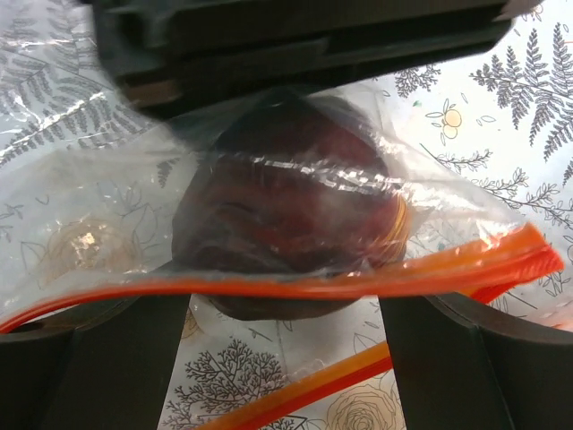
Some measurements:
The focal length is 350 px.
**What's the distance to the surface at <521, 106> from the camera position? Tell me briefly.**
About 197mm from the camera.

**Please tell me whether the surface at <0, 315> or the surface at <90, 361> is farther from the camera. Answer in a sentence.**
The surface at <0, 315> is further.

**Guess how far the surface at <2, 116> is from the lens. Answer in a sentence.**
I'd estimate 147mm.

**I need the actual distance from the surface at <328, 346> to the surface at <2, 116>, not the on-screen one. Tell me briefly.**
Approximately 176mm.

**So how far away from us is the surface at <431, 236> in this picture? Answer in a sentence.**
That's 180mm.

